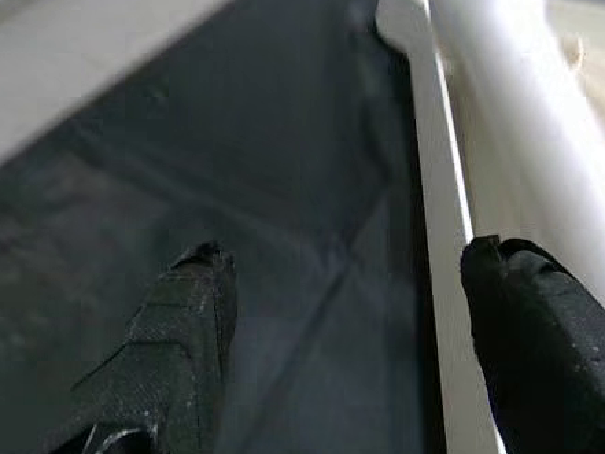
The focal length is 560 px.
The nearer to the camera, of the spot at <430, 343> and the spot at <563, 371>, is the spot at <563, 371>.
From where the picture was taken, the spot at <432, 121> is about 10.4 in away.
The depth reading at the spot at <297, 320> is 8.2 in.
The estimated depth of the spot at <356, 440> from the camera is 7.2 in.
